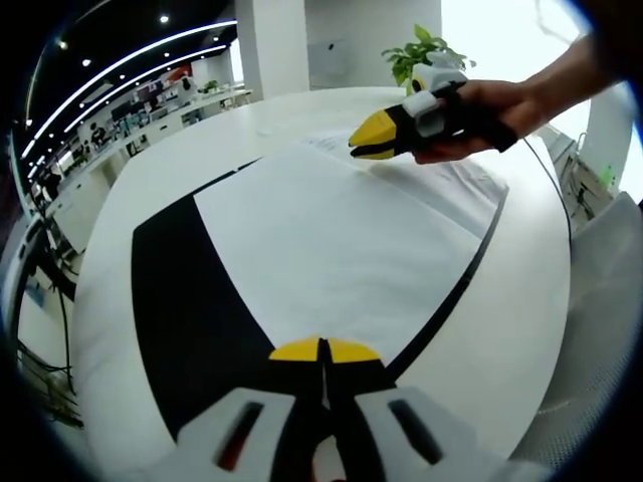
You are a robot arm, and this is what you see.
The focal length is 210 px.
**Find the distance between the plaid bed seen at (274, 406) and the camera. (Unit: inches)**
not in view

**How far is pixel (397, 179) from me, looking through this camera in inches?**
9.0 in

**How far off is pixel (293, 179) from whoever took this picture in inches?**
9.7 in

